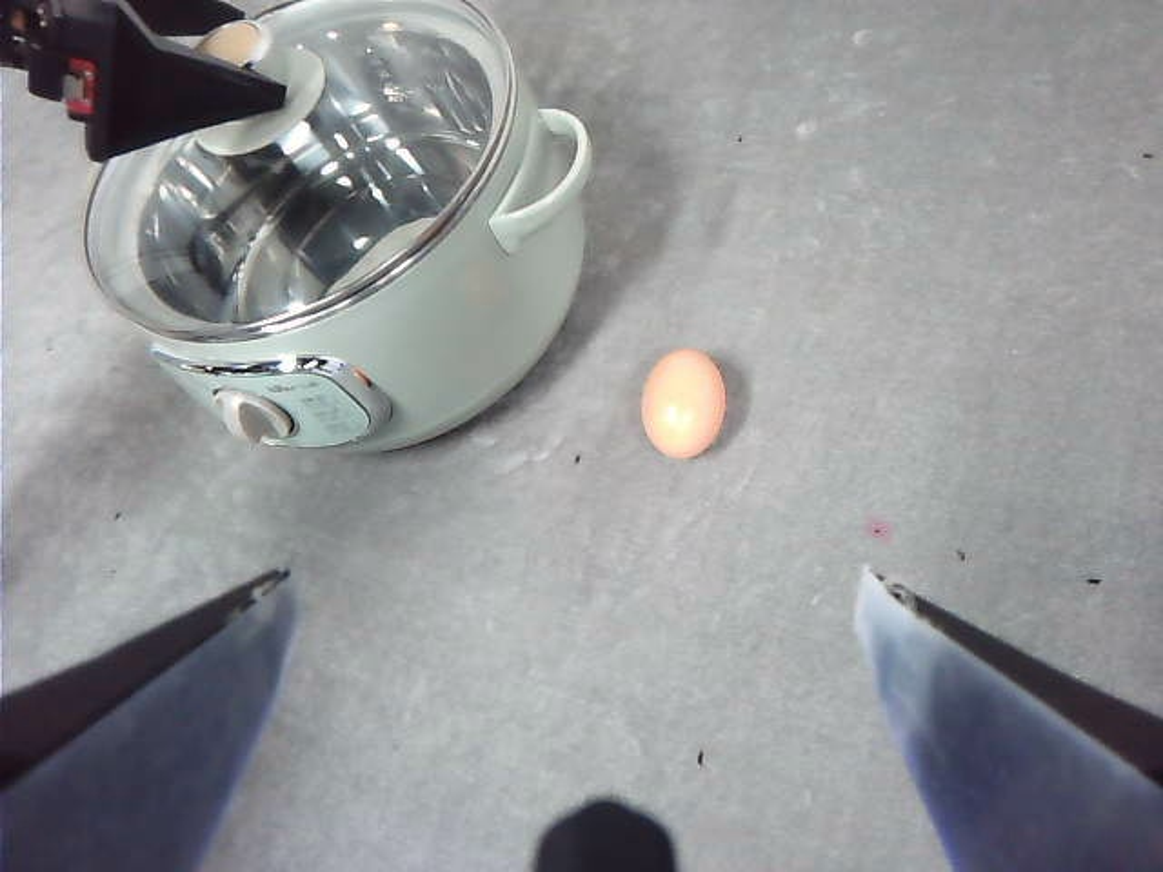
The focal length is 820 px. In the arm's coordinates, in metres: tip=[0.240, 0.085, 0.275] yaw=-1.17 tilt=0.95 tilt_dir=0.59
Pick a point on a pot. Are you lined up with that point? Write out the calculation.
Pot: pixel (418, 309)
Going straight down, the gripper lands at: (738, 808)
Gap right in the image ≈ -0.119 m
Gap up in the image ≈ 0.196 m
Image right, in the arm's axes = (cos(yaw), sin(yaw)) = (cos(-1.17), sin(-1.17)) = (0.390, -0.921)
Image up, in the arm's axes = (-sin(yaw), cos(yaw)) = (0.921, 0.390)
Move = gap right × image right + gap up × image up = -0.119 × (0.390, -0.921) + 0.196 × (0.921, 0.390) = (0.134, 0.186) m
Goal = tip + move = (0.240, 0.085) + (0.134, 0.186) = (0.374, 0.271) m
Length of the move = √(0.134² + 0.186²) = 0.229 m
Lined up (within 0.02 m)? 0.229 ≥ 0.02, so no
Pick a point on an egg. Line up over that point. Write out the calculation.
Egg: pixel (682, 404)
Going straight down, the gripper lands at: (738, 808)
Gap right in the image ≈ -0.008 m
Gap up in the image ≈ 0.175 m
Image right, in the arm's axes = (cos(yaw), sin(yaw)) = (cos(-1.17), sin(-1.17)) = (0.390, -0.921)
Image up, in the arm's axes = (-sin(yaw), cos(yaw)) = (0.921, 0.390)
Move = gap right × image right + gap up × image up = -0.008 × (0.390, -0.921) + 0.175 × (0.921, 0.390) = (0.158, 0.076) m
Goal = tip + move = (0.240, 0.085) + (0.158, 0.076) = (0.398, 0.161) m
Length of the move = √(0.158² + 0.076²) = 0.175 m
Lined up to begin with (within 0.02 m)? 0.175 ≥ 0.02, so no
